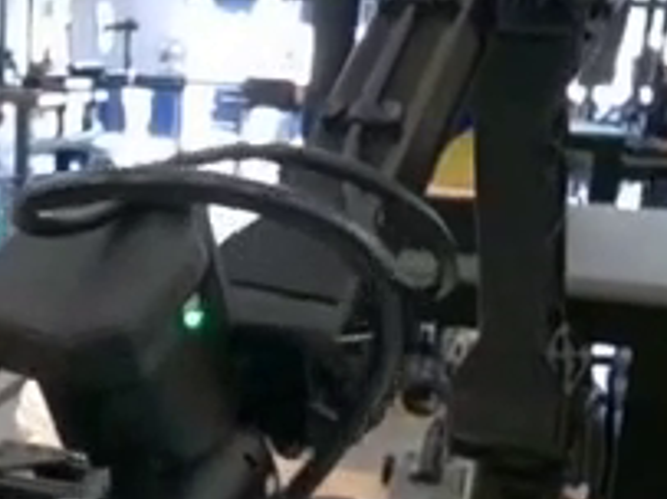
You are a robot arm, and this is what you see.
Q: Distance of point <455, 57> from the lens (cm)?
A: Approximately 45 centimetres.
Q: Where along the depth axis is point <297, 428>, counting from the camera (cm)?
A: 34 centimetres from the camera.
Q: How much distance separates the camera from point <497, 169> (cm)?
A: Point <497, 169> sits about 58 centimetres away.
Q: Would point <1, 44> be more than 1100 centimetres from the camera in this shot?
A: nope
